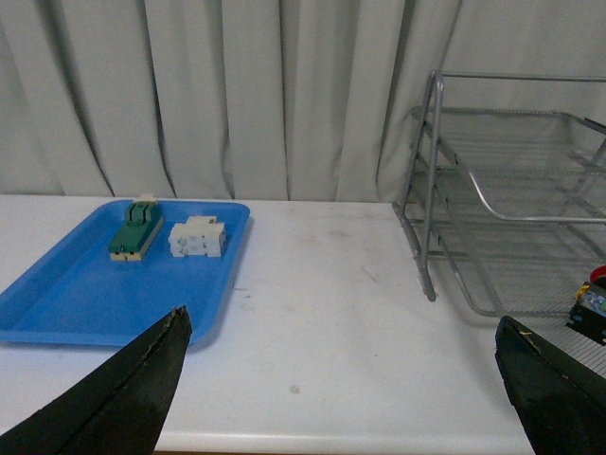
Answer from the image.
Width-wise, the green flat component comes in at 5.7 cm.
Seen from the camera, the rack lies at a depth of 52.1 cm.
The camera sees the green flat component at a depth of 58.9 cm.
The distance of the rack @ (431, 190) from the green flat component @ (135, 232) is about 44.7 cm.
